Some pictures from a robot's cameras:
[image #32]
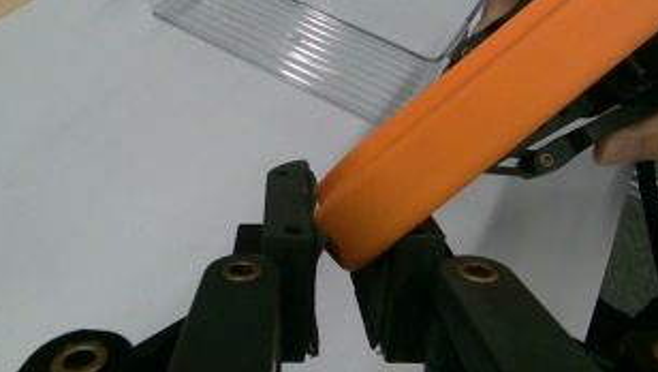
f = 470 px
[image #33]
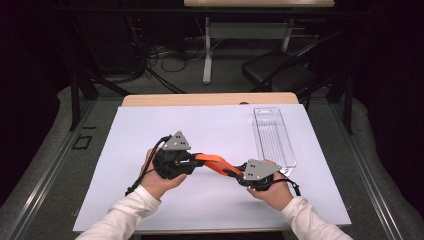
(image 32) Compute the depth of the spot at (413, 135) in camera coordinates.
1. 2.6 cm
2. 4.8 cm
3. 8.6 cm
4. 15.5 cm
3.

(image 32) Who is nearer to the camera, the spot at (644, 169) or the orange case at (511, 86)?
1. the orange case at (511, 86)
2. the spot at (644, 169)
1.

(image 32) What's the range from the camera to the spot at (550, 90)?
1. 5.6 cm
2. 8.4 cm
2.

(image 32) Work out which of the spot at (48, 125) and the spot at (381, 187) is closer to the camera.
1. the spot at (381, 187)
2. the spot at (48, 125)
1.

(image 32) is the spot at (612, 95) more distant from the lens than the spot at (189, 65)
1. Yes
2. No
2.

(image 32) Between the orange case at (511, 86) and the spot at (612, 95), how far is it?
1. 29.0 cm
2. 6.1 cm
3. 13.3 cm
3.

